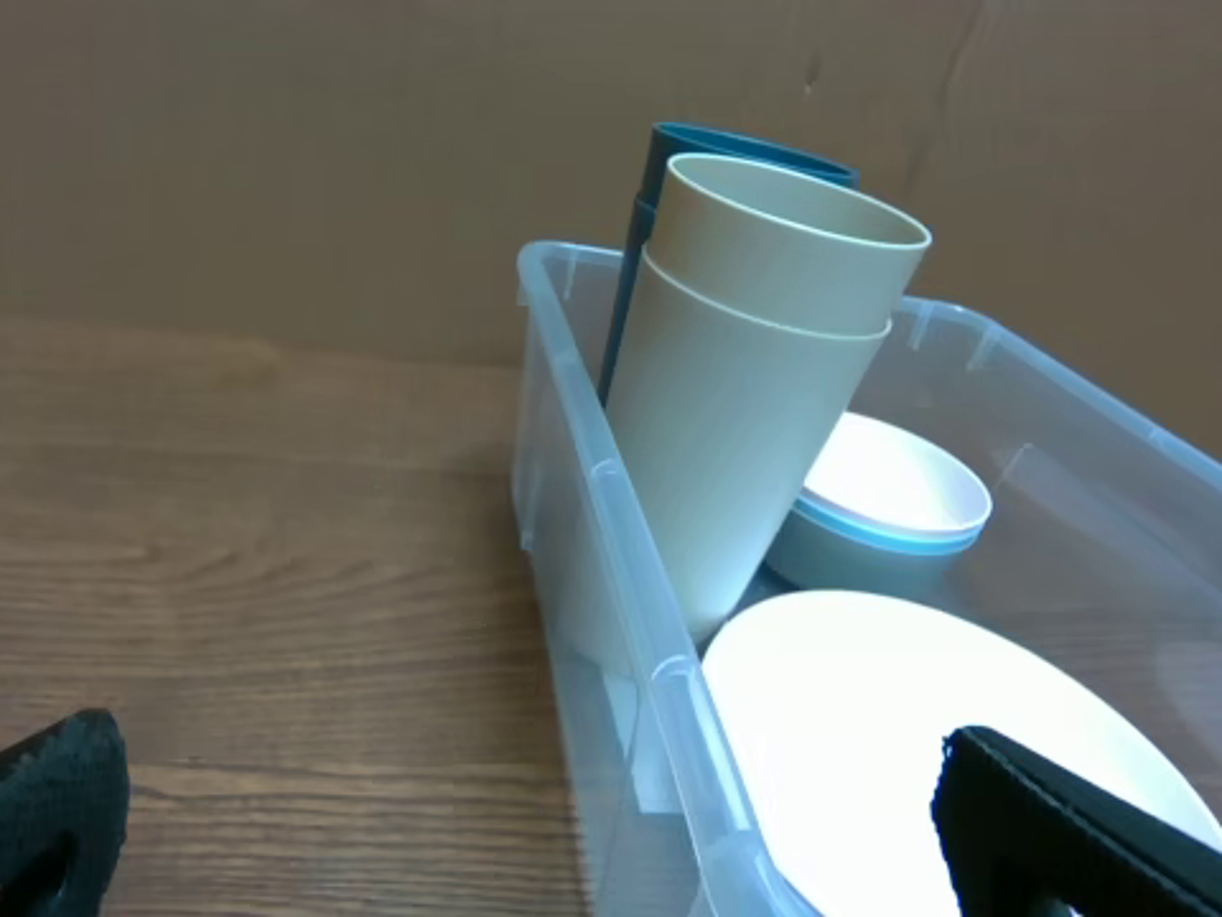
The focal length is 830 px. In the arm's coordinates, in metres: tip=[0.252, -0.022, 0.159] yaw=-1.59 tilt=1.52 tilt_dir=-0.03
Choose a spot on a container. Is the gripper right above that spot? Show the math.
Container: pixel (1141, 569)
Going straight down, the gripper lands: below the image
Offset right in the image ≈ 0.285 m
Offset up in the image ≈ 0.224 m
Image right, in the arm's axes = (cos(yaw), sin(yaw)) = (cos(-1.59), sin(-1.59)) = (-0.019, -1.000)
Image up, in the arm's axes = (-sin(yaw), cos(yaw)) = (1.000, -0.019)
Move = offset right × image right + offset up × image up = 0.285 × (-0.019, -1.000) + 0.224 × (1.000, -0.019) = (0.219, -0.289) m
New position = tip + move = (0.252, -0.022) + (0.219, -0.289) = (0.471, -0.311) m
Distance to move = √(0.219² + (-0.289)²) = 0.363 m
Lined up (within 0.02 m)? 0.363 ≥ 0.02, so no
